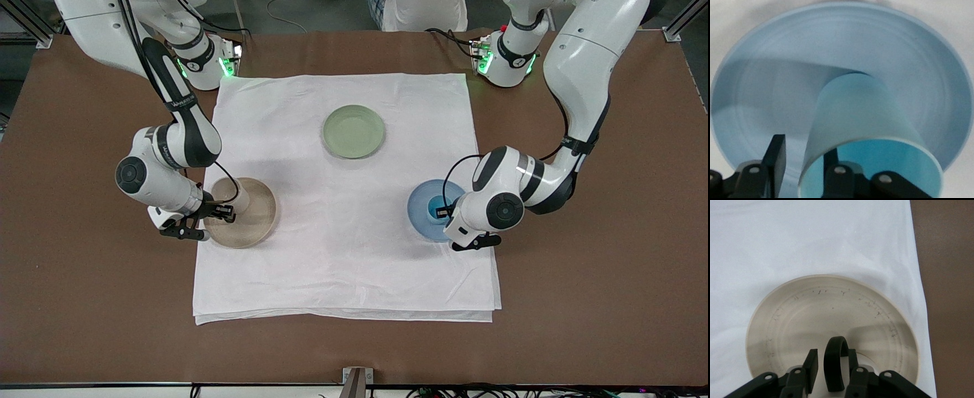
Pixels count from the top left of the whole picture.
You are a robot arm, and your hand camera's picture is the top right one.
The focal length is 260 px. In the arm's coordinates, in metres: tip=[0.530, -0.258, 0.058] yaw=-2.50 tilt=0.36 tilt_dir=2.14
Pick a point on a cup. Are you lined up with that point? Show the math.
Cup: at (862, 133)
Spot straight below the gripper: (803, 160)
Error right in the picture ~ 0.032 m
Error up in the picture ~ 0.041 m
Picture right, in the arm's axes = (cos(yaw), sin(yaw)) = (cos(-2.50), sin(-2.50)) = (-0.801, -0.598)
Picture up, in the arm's axes = (-sin(yaw), cos(yaw)) = (0.598, -0.801)
Move = error right * picture right + error up * picture up = 0.032 * (-0.801, -0.598) + 0.041 * (0.598, -0.801) = (-0.001, -0.052) m
Goal = tip + move = (0.530, -0.258) + (-0.001, -0.052) = (0.529, -0.310) m
Distance to move = sqrt((-0.001)**2 + (-0.052)**2) = 0.052 m
Lined up (within 0.02 m)? 0.052 >= 0.02, so no
